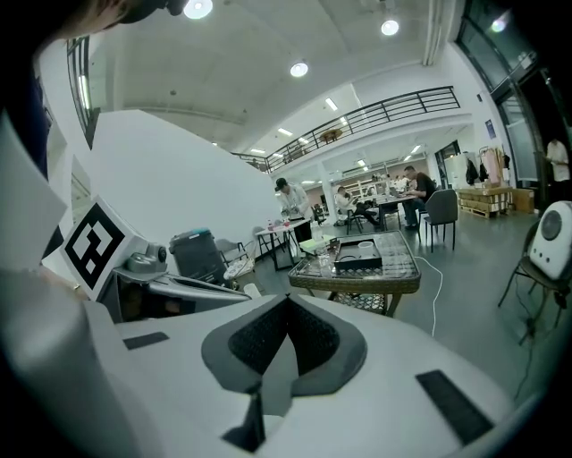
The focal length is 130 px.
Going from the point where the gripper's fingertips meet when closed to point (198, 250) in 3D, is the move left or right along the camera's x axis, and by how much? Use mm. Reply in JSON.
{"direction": "left", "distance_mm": 1080}

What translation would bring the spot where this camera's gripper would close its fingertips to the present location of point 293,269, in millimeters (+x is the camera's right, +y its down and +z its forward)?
(48, 188, 672)

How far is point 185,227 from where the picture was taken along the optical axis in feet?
6.30

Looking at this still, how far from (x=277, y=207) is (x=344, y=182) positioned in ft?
8.76

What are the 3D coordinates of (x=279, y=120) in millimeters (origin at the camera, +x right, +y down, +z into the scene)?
(-270, -4019, 4231)

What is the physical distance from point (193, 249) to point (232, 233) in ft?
4.02

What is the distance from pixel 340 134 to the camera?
12.812 ft

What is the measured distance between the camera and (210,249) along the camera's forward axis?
1.65 metres

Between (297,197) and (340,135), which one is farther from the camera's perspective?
(340,135)

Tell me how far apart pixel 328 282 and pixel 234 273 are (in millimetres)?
1215

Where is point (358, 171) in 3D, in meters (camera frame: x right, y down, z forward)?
(2.624, -2.089, 4.368)

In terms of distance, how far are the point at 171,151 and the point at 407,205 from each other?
4410 mm

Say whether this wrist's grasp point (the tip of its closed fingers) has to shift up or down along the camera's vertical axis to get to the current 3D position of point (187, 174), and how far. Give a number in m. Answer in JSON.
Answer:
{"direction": "up", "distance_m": 1.018}

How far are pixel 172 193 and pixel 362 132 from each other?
5051 millimetres

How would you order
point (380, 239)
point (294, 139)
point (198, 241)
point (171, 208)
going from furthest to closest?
point (294, 139) → point (171, 208) → point (198, 241) → point (380, 239)

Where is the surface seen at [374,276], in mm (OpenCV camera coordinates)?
(366, 199, 487)

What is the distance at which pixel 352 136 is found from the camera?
3525 millimetres

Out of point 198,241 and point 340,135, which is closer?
point 198,241

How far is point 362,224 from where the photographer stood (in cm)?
358.0

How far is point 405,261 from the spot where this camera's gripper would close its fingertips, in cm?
68.1

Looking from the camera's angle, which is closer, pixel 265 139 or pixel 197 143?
pixel 197 143

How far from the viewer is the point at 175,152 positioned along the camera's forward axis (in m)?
1.83

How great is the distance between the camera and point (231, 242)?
2.57 m

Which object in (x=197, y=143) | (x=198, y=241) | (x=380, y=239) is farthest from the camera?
(x=197, y=143)

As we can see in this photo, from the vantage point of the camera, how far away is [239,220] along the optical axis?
2842mm

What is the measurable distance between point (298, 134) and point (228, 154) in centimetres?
323.3

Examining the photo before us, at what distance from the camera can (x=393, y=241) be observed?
28.47 inches
